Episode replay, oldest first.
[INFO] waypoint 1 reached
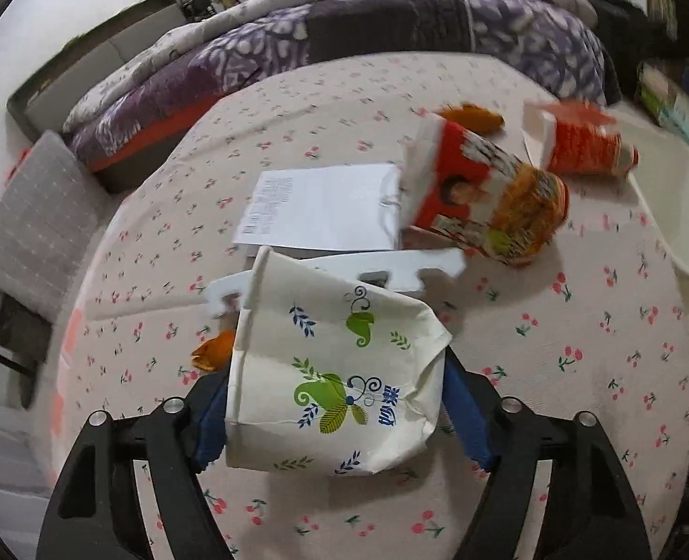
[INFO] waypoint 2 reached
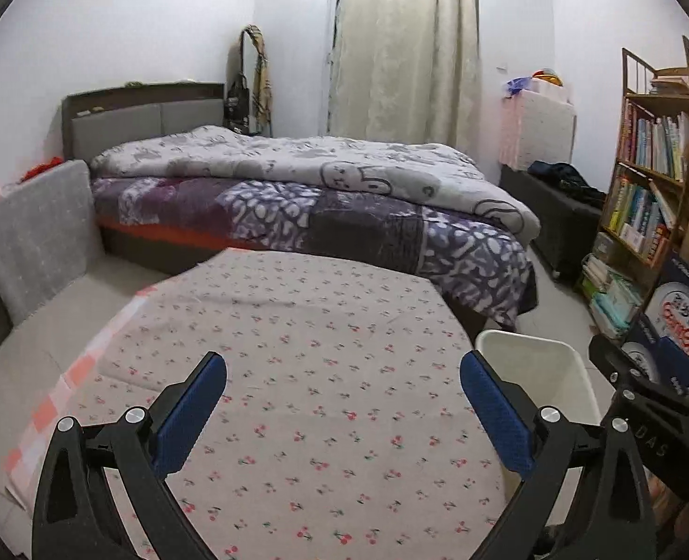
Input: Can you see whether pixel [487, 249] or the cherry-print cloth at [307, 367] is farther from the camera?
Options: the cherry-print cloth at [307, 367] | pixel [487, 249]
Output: pixel [487, 249]
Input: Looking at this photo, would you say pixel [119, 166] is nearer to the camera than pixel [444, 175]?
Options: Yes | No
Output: No
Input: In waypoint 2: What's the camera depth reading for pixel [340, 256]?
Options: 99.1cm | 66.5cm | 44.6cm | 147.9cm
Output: 66.5cm
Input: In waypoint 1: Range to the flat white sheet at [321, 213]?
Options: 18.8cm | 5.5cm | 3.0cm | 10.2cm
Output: 18.8cm
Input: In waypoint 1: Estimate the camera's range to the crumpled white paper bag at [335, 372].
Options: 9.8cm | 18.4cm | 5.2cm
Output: 9.8cm
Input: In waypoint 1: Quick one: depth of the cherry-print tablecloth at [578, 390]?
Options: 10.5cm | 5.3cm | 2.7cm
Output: 10.5cm
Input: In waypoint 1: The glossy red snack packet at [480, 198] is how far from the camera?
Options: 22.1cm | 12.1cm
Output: 12.1cm
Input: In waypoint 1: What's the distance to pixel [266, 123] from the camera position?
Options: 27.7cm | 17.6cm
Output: 27.7cm
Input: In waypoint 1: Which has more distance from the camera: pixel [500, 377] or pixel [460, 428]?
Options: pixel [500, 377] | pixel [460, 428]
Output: pixel [500, 377]
